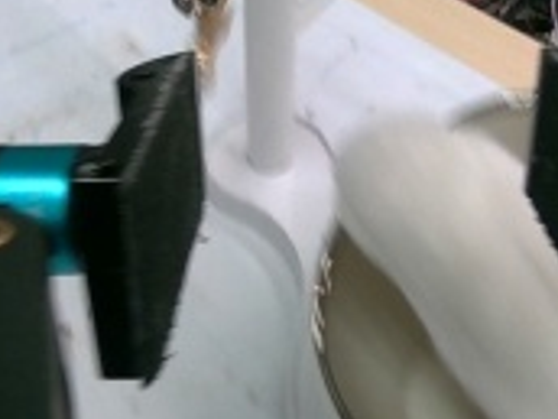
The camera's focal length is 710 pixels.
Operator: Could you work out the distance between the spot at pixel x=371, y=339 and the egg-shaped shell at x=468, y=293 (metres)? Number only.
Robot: 0.104
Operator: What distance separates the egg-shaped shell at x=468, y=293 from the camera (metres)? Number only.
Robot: 0.124
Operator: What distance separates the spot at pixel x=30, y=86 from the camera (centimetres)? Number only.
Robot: 36.6
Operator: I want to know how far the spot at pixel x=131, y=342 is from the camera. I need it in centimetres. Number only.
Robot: 8.4
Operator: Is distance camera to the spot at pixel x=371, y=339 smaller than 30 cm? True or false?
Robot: true
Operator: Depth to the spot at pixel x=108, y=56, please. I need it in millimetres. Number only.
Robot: 383
